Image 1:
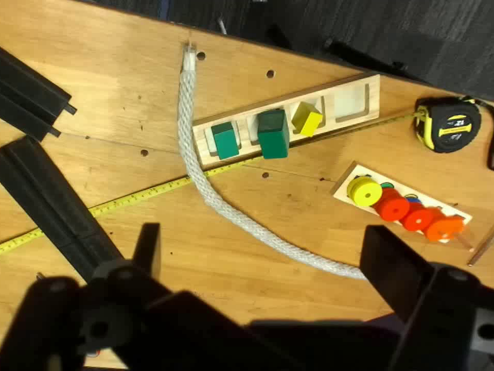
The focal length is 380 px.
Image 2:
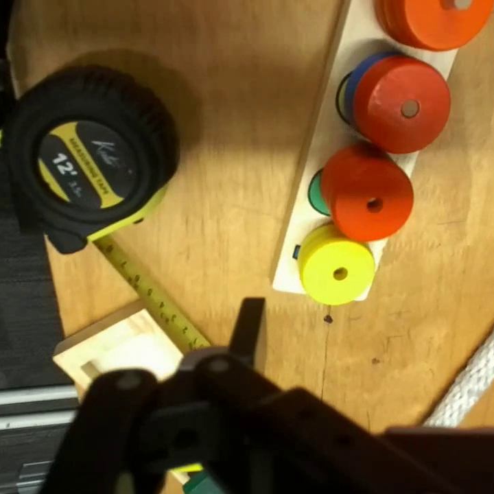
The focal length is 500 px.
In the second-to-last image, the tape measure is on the right.
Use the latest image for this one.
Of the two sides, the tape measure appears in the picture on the left.
